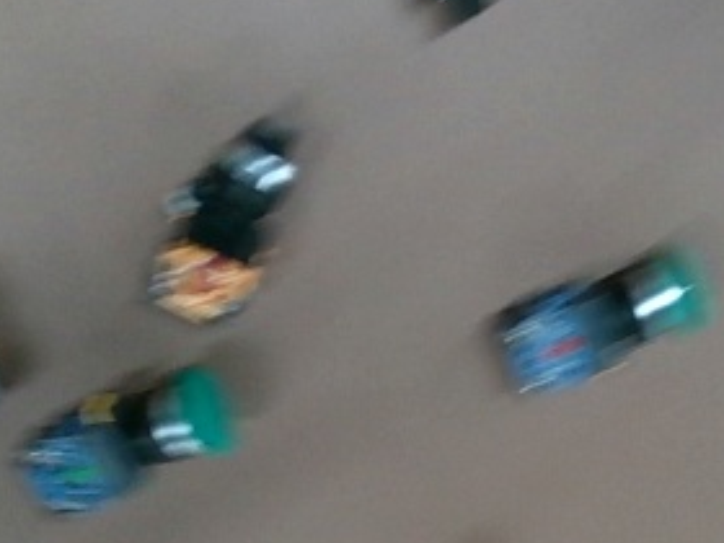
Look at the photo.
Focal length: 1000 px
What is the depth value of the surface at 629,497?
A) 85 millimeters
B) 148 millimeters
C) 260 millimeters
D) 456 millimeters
D
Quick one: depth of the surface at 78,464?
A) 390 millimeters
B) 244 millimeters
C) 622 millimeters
A
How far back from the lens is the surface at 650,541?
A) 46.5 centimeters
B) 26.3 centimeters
A
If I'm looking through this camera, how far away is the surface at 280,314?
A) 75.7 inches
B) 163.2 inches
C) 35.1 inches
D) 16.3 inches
D
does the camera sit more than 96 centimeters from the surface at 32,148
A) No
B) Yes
A
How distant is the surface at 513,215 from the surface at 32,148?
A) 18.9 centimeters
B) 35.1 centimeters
A
